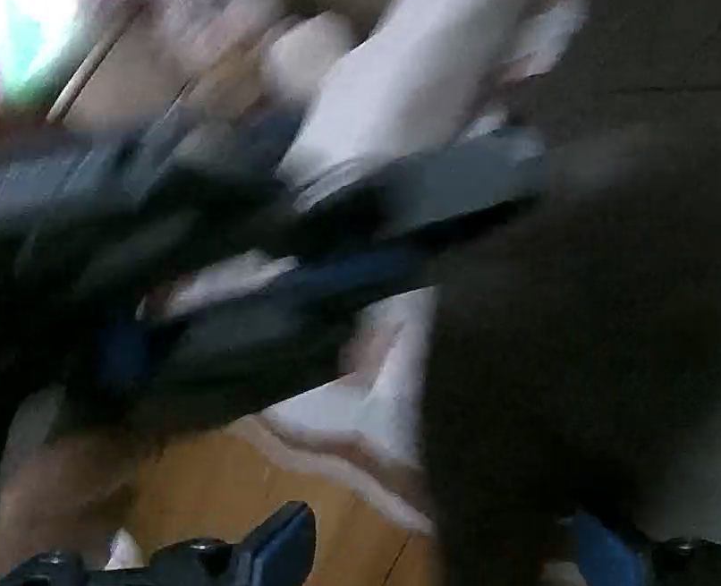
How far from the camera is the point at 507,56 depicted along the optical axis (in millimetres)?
568

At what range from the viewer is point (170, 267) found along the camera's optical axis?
0.416 ft

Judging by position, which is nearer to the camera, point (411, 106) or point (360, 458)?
point (360, 458)

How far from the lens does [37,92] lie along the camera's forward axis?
94.1 centimetres

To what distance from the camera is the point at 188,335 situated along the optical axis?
15.3cm

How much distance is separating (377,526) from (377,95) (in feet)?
1.148

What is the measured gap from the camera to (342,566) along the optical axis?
0.384 meters

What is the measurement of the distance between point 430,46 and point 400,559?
419 mm

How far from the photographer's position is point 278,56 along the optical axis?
857 mm

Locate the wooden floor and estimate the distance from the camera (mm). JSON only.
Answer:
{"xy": [236, 504], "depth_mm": 533}

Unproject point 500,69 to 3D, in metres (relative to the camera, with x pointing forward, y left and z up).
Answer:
(0.565, -0.122, 0.204)

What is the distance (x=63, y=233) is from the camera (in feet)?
0.389

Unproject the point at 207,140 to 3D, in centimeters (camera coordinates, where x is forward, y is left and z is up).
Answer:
(11.9, 2.9, 2.9)

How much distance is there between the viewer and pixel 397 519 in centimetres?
35.8

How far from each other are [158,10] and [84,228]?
0.960 metres

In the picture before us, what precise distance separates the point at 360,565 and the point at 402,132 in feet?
1.096
